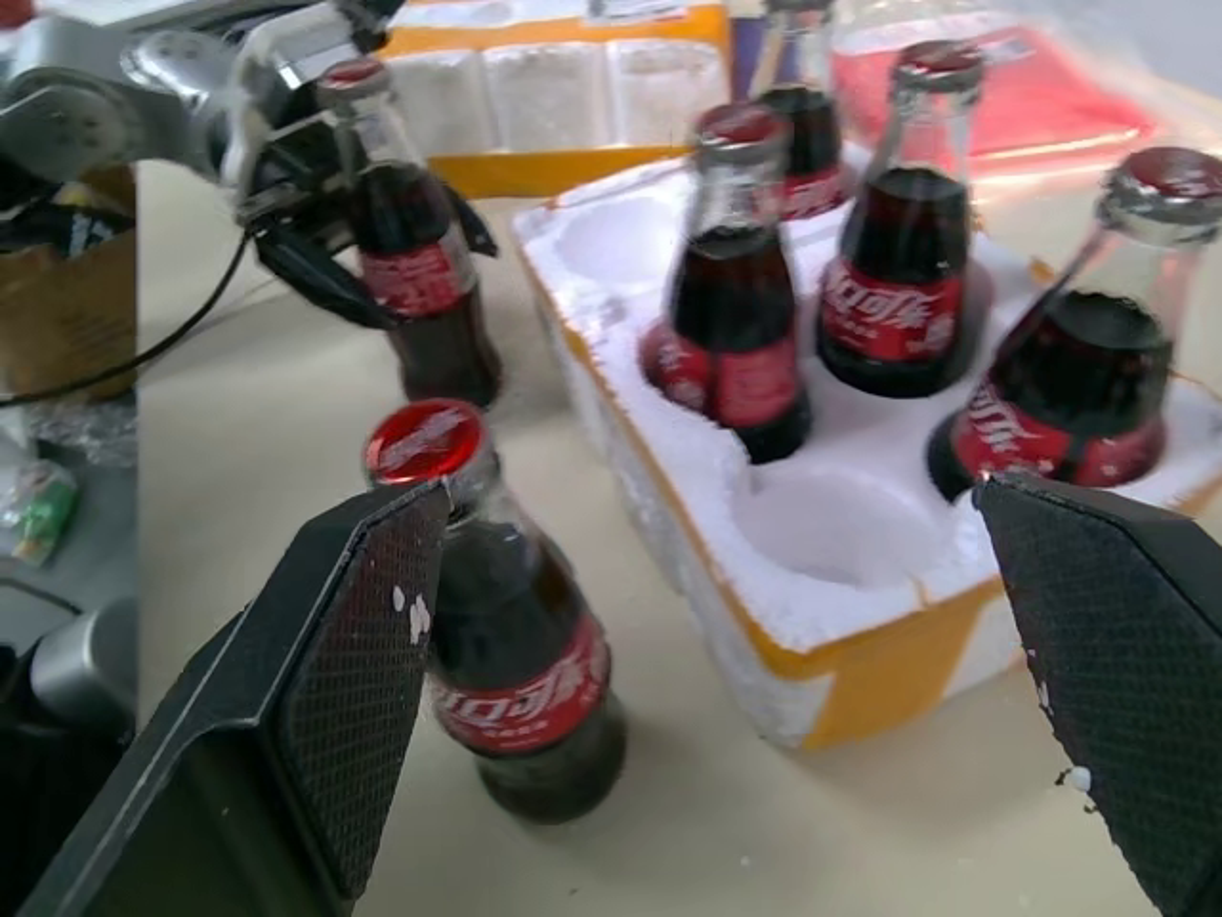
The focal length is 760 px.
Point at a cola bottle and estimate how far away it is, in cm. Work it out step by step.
Location: (417, 272)
Edge pixels: (360, 251), (456, 219)
Size in pixels = √((456 − 360)² + (251 − 219)²) = 101 px
True size ≈ 4.6 cm
Depth = focal length × true size / size in pixels = 760 × 4.6 / 101 = 34.6 cm
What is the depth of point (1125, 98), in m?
0.54
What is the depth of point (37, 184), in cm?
38.5
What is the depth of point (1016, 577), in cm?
9.3
